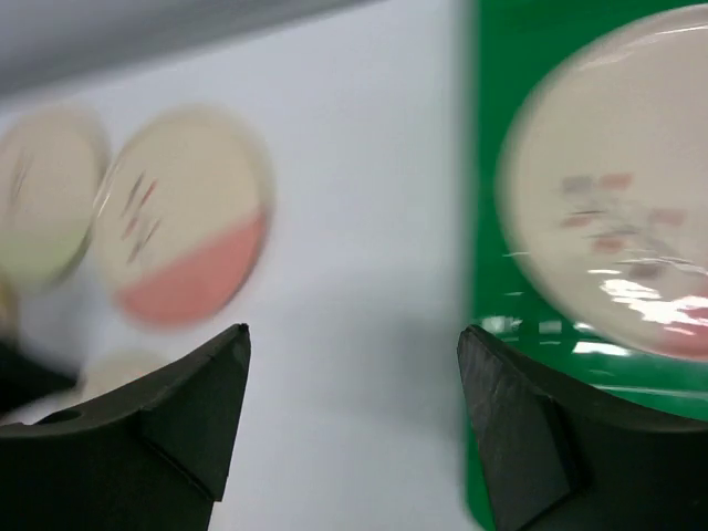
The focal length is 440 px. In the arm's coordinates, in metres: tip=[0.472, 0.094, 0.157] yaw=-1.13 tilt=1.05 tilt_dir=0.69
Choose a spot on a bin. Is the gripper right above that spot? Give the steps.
Bin: at (505, 266)
Going straight down, the gripper lands at: (452, 332)
Gap right in the picture ≈ 0.037 m
Gap up in the picture ≈ 0.044 m
Picture right, in the arm's axes = (cos(yaw), sin(yaw)) = (cos(-1.13), sin(-1.13)) = (0.427, -0.904)
Picture up, in the arm's axes = (-sin(yaw), cos(yaw)) = (0.904, 0.427)
Move = gap right · picture right + gap up · picture up = 0.037 · (0.427, -0.904) + 0.044 · (0.904, 0.427) = (0.056, -0.015) m
New position = tip + move = (0.472, 0.094) + (0.056, -0.015) = (0.528, 0.079) m
Distance to move = √(0.056² + (-0.015)²) = 0.058 m
Lined up (within 0.02 m)? 0.058 ≥ 0.02, so no
